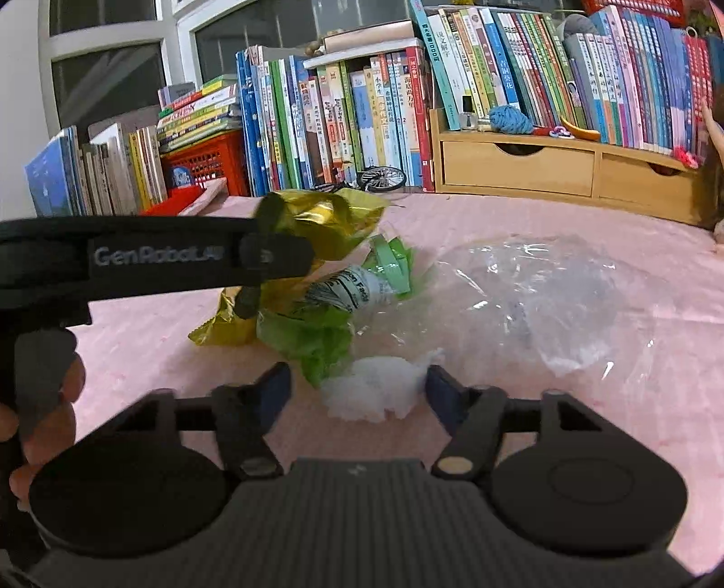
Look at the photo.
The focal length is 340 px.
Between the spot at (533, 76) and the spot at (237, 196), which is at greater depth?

the spot at (237, 196)

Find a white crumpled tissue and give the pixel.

(373, 391)

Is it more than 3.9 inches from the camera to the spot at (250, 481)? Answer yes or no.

no

